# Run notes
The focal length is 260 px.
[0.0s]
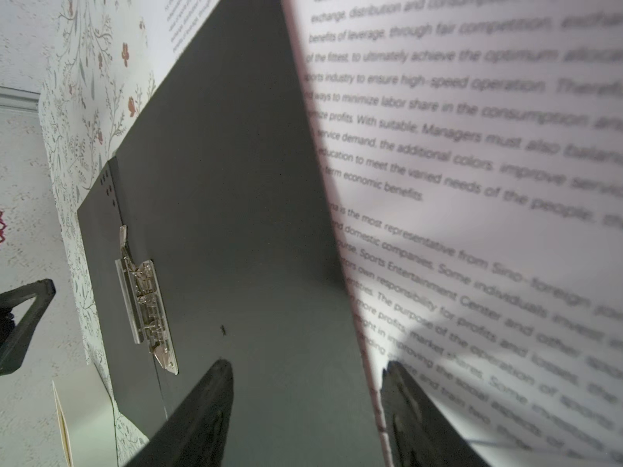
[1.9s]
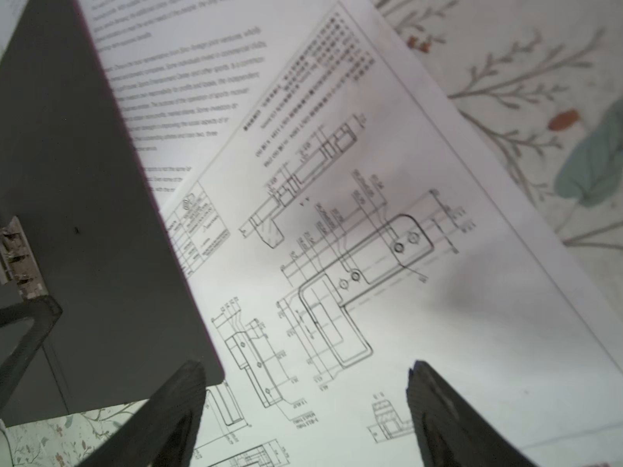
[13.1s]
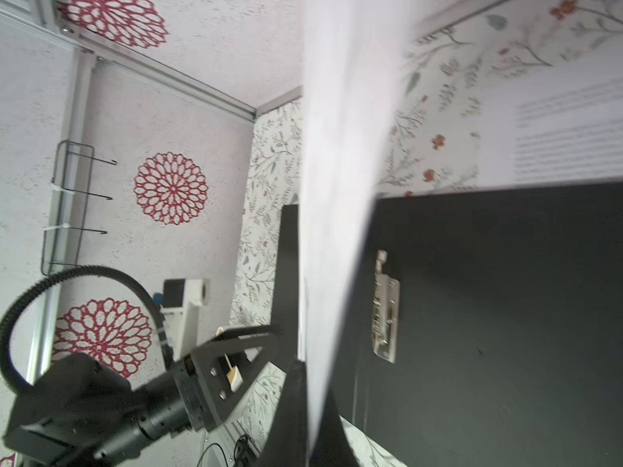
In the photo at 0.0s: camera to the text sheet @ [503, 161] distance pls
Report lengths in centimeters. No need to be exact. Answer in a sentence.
The text sheet @ [503, 161] sits about 7 cm away.

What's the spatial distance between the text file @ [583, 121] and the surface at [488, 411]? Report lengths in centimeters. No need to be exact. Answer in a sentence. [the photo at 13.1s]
They're about 27 cm apart.

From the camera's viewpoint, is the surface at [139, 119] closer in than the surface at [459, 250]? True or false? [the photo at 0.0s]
False

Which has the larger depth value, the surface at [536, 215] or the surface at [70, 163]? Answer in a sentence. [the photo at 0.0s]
My answer is the surface at [70, 163].

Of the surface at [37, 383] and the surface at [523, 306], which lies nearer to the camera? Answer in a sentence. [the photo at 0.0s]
The closer one is the surface at [523, 306].

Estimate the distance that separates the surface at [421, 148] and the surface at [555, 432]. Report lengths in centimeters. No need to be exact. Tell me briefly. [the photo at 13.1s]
Estimated: 29 cm.

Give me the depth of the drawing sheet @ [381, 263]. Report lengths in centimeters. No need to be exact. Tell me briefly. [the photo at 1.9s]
About 12 cm from the camera.

